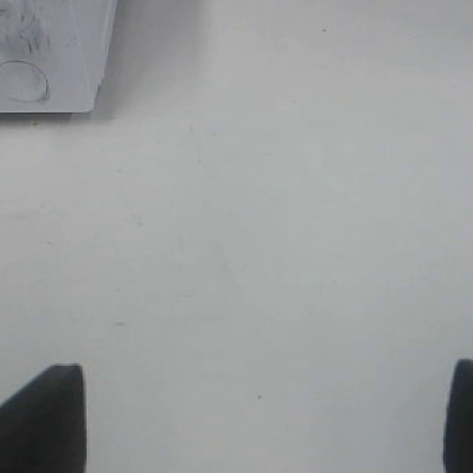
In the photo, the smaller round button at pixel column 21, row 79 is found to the left of the gripper.
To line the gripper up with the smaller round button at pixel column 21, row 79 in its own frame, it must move 4 millimeters up.
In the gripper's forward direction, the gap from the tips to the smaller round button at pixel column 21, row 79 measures 391 millimeters.
